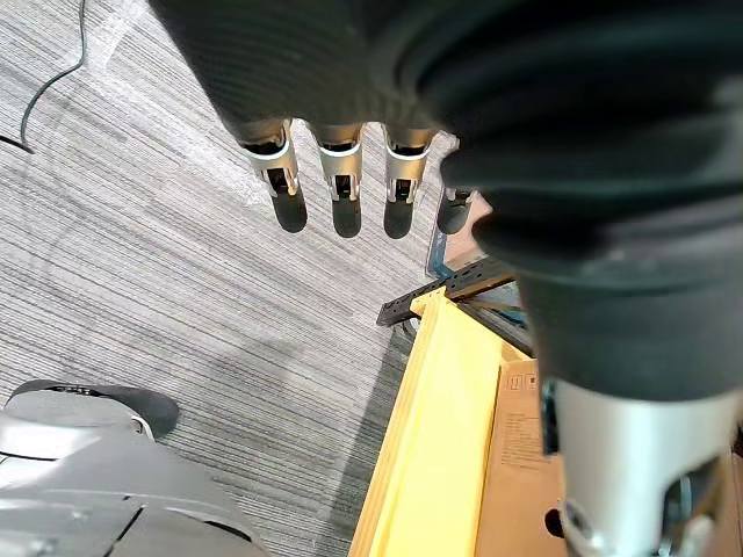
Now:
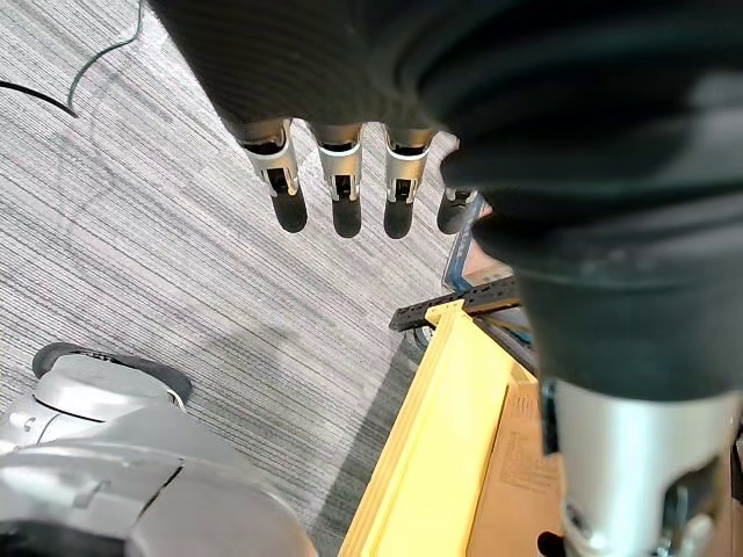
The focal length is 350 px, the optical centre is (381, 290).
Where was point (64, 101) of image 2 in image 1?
[17, 136]
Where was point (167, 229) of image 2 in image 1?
[134, 250]
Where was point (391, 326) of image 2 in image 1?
[379, 322]
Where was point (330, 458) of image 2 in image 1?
[331, 463]
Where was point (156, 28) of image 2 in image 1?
[99, 48]
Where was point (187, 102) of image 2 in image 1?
[139, 119]
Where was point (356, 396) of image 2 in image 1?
[351, 397]
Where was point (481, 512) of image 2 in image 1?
[486, 498]
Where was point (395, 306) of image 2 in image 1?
[380, 302]
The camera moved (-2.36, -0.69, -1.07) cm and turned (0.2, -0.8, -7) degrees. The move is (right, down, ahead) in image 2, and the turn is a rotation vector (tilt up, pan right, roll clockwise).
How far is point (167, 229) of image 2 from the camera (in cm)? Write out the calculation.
Same point in image 1: (134, 250)
Lens distortion: small
Corrected for the turn = (134, 250) rotated by (-0.2, 0.8, 7) degrees = (148, 222)
Shift in x = 148 − 167 = -19 px
Pixels from centre = 148 − 381 = -233 px
Depth = (focal length × move right − pixels from centre × move ahead) / shift = (350 × (-2.36) − (-233) × (-1.07)) / (-19) = (-826 − 249.31) / (-19) = -1075.31 / (-19) = 56.6 cm
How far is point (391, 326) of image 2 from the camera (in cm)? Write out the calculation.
Same point in image 1: (379, 322)
Lens distortion: small
Corrected for the turn = (379, 322) rotated by (-0.2, 0.8, 7) degrees = (380, 323)
Shift in x = 380 − 391 = -11 px
Pixels from centre = 380 − 381 = -1 px
Depth = (focal length × move right − pixels from centre × move ahead) / shift = (350 × (-2.36) − (-1) × (-1.07)) / (-11) = (-826 − 1.07) / (-11) = -827.07 / (-11) = 75.2 cm
